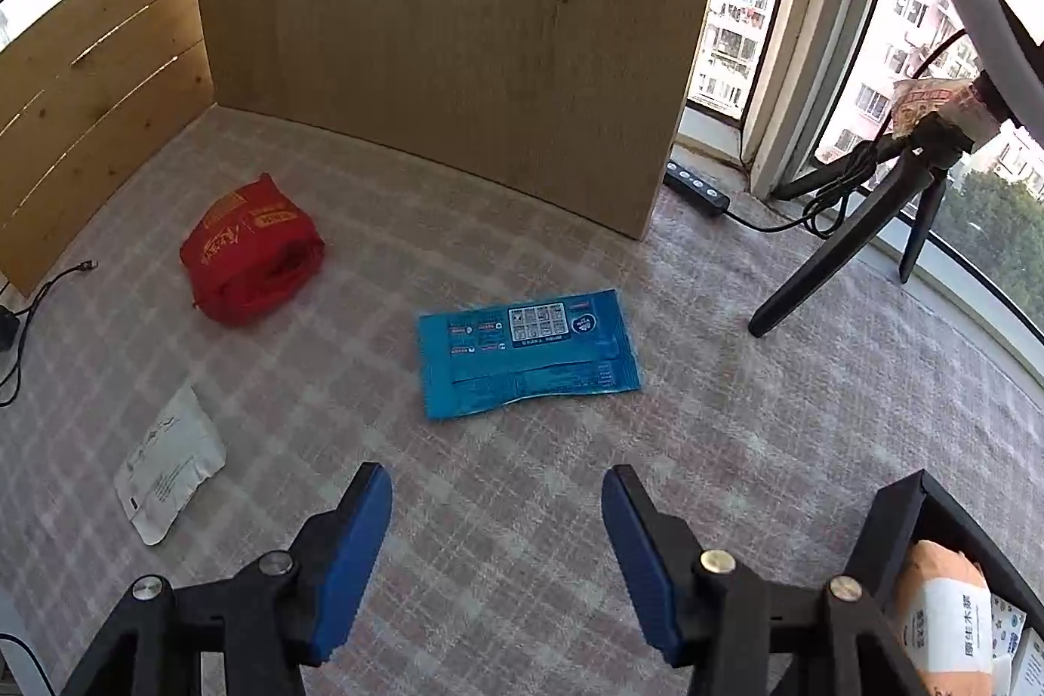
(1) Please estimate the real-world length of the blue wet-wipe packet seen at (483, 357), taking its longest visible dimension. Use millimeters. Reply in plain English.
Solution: Maybe 123 mm.
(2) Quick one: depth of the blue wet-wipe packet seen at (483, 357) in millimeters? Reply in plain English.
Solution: I'd estimate 269 mm.
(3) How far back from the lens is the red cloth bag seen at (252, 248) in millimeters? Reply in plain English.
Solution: 282 mm.
